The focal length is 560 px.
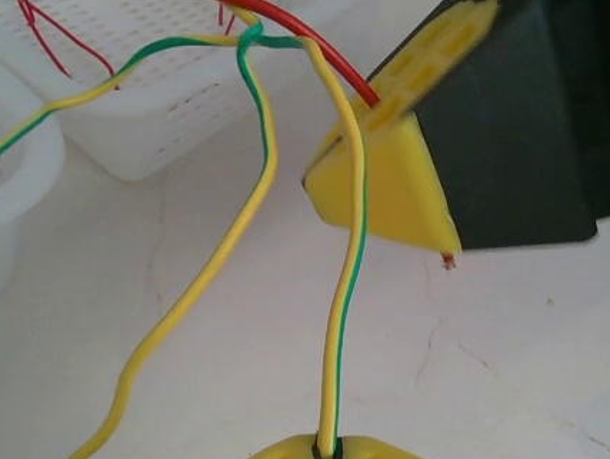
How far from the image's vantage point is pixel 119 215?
0.334 meters

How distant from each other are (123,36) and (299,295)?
0.763 ft

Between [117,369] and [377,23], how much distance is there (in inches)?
14.13

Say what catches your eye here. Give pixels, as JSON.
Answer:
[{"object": "thin red wire", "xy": [63, 29]}, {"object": "yellow-green cable", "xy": [343, 302]}, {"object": "red cable", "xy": [285, 23]}]

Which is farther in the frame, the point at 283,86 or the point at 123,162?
the point at 283,86

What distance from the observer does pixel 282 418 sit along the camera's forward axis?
282 millimetres

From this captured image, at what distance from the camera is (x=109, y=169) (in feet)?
1.105

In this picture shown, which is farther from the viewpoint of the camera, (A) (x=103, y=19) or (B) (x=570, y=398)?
(A) (x=103, y=19)

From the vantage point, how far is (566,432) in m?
0.301

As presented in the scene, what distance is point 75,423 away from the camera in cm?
26.4

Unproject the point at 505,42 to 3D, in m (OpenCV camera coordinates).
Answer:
(0.041, -0.038, 0.114)

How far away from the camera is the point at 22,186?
0.213 meters

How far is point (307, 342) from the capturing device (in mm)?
308

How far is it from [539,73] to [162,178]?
276mm

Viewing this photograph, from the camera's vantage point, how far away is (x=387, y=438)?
11.16 inches

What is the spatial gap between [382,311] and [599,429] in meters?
0.140

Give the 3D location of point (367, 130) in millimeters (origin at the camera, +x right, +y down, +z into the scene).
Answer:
(15, -24, 136)

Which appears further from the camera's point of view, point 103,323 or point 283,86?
point 283,86
